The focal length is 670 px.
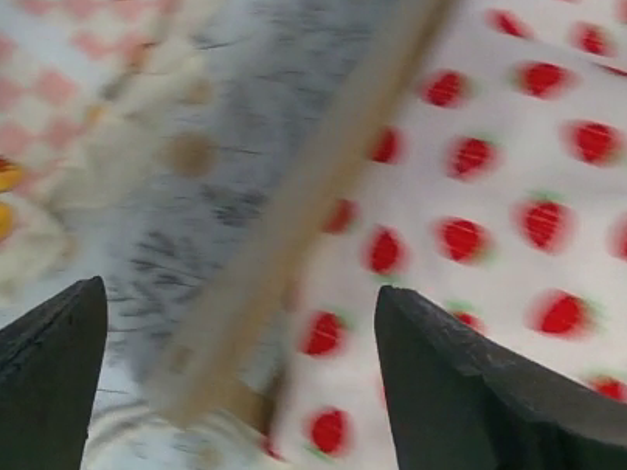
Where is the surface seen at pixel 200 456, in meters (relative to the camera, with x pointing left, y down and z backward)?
(0.064, 0.124, -0.371)

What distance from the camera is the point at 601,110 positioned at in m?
0.237

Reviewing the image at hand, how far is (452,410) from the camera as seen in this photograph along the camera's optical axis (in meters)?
0.099

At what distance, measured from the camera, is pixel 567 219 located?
230 mm

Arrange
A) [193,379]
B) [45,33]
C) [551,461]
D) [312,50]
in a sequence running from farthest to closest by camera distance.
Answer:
[312,50] > [45,33] > [193,379] > [551,461]

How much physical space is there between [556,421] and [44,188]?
0.289 meters

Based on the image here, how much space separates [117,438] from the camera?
1.174 feet

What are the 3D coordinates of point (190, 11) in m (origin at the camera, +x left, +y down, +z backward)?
(0.062, -0.111, -0.325)

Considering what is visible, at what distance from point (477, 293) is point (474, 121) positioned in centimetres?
6.2

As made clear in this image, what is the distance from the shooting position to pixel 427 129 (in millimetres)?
249

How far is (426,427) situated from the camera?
0.371ft

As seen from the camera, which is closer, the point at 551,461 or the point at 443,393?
the point at 551,461

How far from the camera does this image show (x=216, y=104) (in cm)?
39.9

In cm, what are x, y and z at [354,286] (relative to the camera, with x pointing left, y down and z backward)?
(-1.4, 1.8, -24.2)

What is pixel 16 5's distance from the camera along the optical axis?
0.299 metres

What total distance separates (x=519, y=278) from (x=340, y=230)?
0.209 ft

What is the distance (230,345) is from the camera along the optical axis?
0.233 metres

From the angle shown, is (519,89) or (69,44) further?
(69,44)

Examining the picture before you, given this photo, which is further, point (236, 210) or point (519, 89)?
point (236, 210)

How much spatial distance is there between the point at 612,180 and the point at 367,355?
0.330 feet

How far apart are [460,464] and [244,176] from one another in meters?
0.316

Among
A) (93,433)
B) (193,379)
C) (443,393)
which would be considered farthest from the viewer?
(93,433)

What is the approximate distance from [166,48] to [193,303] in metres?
0.143
